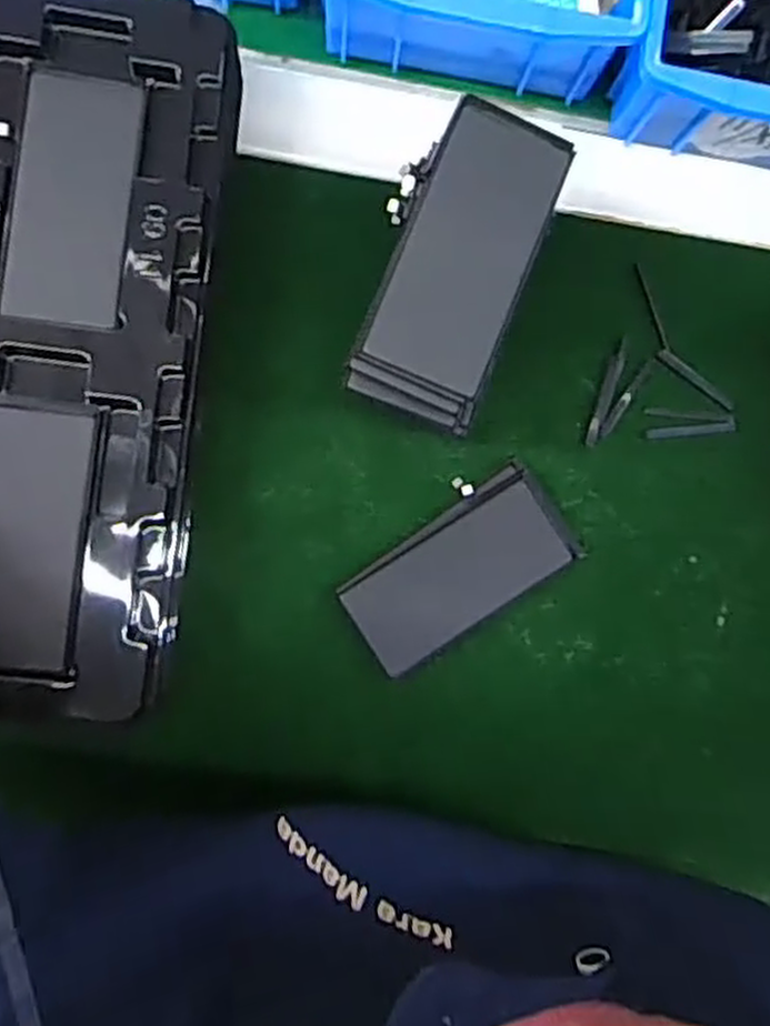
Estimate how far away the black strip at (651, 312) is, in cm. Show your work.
Opposite edges: (636, 262), (666, 349)
Physical span ≈ 4.2 cm
Span in the image = √((666 − 636)² + (349 − 262)²) = 92 px
Focal length ≈ 840 px
Distance from the camera = focal length × physical span ÷ span in the image = 840 × 4.2 ÷ 92 = 38.3 cm
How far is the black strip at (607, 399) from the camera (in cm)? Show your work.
Opposite edges: (623, 338), (590, 447)
Physical span ≈ 5.2 cm
Span in the image = √((623 − 590)² + (447 − 338)²) = 114 px
Distance from the camera = focal length × physical span ÷ span in the image = 840 × 5.2 ÷ 114 = 38.3 cm
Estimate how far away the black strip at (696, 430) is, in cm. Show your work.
Opposite edges: (645, 436), (736, 424)
Physical span ≈ 4.2 cm
Span in the image = √((736 − 645)² + (436 − 424)²) = 92 px
Distance from the camera = focal length × physical span ÷ span in the image = 840 × 4.2 ÷ 92 = 38.3 cm
